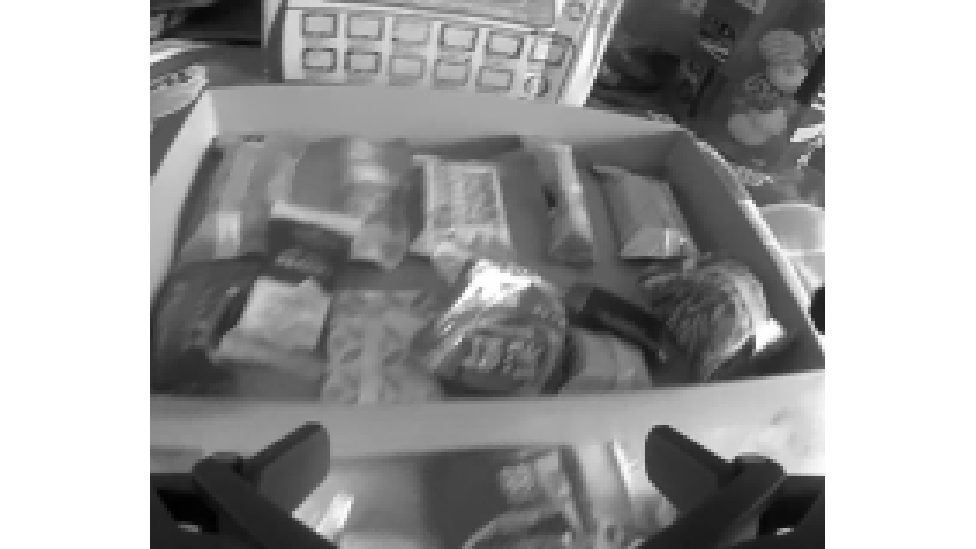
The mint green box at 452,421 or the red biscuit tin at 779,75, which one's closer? the mint green box
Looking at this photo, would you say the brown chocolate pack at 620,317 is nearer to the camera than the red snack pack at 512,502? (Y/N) N
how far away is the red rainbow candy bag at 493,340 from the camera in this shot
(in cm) 24 cm
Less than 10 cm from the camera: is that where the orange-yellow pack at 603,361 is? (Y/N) N
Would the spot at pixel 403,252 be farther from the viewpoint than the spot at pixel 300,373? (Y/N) Y
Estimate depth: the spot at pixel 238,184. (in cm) 28 cm
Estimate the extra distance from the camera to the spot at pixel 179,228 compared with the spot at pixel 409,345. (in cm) 4 cm
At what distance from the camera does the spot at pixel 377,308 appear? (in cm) 25 cm
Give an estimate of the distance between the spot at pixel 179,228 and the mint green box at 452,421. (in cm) 22 cm
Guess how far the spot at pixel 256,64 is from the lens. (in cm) 43 cm
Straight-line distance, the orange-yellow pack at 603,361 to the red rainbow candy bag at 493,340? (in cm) 6 cm
